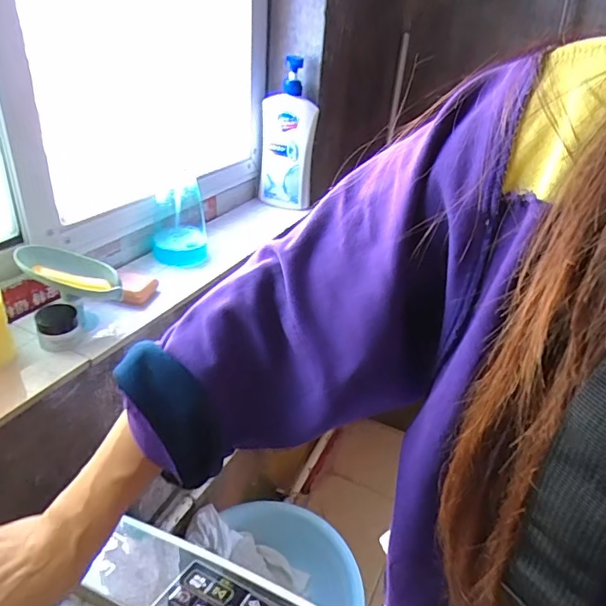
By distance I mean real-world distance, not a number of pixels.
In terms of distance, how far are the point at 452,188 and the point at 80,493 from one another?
0.31 metres

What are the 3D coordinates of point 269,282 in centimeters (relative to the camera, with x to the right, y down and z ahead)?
(-2.2, -1.3, 32.3)

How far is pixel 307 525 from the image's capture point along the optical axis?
2.959ft

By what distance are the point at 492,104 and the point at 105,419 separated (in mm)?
542

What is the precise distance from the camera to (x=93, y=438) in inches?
22.91

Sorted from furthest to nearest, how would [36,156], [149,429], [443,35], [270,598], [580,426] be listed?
[443,35] > [36,156] > [270,598] > [149,429] > [580,426]

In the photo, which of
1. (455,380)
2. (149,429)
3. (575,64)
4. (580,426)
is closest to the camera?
(580,426)

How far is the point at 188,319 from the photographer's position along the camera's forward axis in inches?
14.06

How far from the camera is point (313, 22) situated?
0.87 meters

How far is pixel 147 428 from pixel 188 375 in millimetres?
44

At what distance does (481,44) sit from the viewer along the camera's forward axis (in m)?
1.14

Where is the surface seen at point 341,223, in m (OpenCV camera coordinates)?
(0.023, -0.046, 0.288)

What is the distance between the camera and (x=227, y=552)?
0.83 m

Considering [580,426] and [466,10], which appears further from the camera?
[466,10]

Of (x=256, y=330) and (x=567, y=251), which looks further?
(x=256, y=330)

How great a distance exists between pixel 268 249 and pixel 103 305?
0.36 metres

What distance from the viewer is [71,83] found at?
0.66 meters

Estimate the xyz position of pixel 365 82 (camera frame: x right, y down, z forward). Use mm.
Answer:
(137, -487, 1090)

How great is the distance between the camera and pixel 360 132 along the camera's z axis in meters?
1.17

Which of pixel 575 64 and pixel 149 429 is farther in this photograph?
pixel 149 429

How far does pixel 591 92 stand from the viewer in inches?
7.21

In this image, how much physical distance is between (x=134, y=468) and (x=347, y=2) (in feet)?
3.01

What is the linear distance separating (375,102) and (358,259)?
1.02 m
